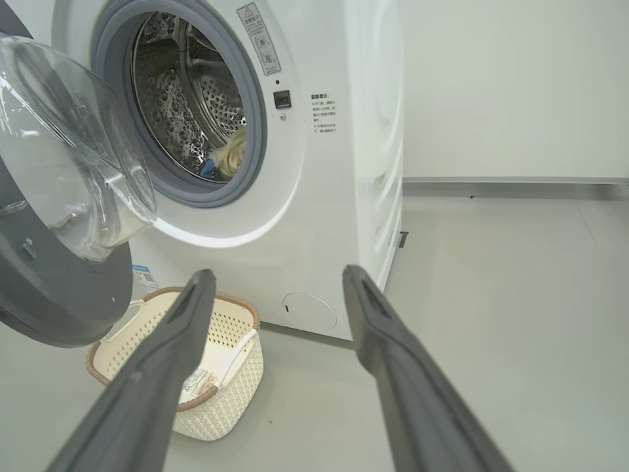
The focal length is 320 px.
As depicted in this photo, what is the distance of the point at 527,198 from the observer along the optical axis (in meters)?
1.064

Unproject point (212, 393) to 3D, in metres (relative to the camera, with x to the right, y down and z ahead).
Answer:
(-0.140, 0.218, 0.437)

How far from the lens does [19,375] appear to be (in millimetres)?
681

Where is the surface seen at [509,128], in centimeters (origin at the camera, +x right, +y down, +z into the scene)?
(53.7, -29.9, 94.6)

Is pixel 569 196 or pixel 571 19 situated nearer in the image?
pixel 571 19

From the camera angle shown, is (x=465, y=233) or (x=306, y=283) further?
(x=465, y=233)

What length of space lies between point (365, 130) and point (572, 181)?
851mm

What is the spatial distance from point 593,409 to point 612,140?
2.424 feet

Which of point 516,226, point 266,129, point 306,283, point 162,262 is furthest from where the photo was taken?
point 516,226

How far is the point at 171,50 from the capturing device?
63.3 cm

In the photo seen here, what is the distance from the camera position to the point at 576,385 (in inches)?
21.78

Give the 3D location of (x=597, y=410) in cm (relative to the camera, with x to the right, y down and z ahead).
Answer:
(42.6, 26.2, 51.5)

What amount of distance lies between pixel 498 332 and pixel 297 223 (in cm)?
45.6

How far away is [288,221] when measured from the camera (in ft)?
1.697

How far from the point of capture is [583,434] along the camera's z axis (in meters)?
0.489

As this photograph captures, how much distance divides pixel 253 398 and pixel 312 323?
175 mm

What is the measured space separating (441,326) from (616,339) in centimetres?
29.2

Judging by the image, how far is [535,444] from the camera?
0.484 m

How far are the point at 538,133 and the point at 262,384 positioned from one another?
96.2 cm

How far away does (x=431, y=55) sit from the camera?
89.1cm

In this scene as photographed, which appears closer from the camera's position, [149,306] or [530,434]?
[530,434]

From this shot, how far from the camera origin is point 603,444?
0.474 m

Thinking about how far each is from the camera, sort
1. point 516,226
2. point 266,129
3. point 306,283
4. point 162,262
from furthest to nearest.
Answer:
point 516,226 → point 162,262 → point 306,283 → point 266,129
